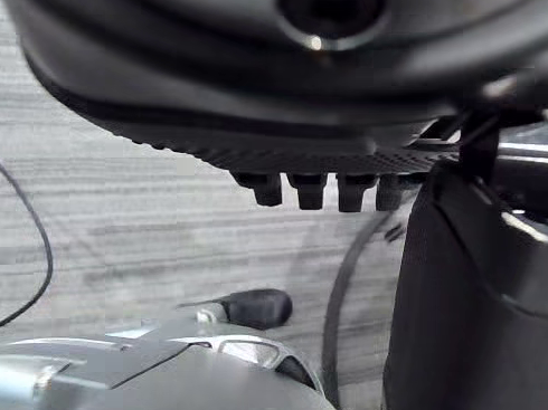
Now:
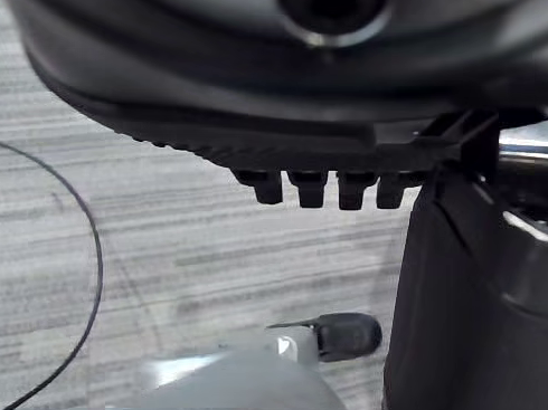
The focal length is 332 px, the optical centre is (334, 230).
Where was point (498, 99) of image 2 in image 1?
on the gripper
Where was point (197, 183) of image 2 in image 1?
[119, 152]
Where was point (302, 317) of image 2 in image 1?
[218, 294]
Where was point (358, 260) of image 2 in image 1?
[281, 242]
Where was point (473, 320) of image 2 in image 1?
on the gripper
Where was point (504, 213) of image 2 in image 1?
on the gripper
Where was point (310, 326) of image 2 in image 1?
[223, 303]
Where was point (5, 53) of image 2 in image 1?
out of view
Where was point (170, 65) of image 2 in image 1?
on the gripper
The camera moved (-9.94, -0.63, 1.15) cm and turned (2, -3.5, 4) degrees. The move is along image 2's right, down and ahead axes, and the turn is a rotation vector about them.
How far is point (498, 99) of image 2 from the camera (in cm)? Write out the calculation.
Same point in image 1: it moves with the camera, so can't triangulate
Estimated depth ≈ 4.6 cm
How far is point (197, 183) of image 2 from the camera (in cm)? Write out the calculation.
Same point in image 1: (119, 152)
Lens distortion: small
With the camera's turn undone = (119, 152) rotated by (-2, 3.5, -4) degrees = (144, 181)
Parallax in x = 144 − 197 = -53 px
Pixels from centre = 144 − 334 = -190 px
Depth = (focal length × move right − pixels from centre × move ahead) ÷ parallax = (332 × (-9.94) − (-190) × 1.15) ÷ (-53) = (-3300.08 − (-218.5)) ÷ (-53) = -3081.58 ÷ (-53) = 58.1 cm
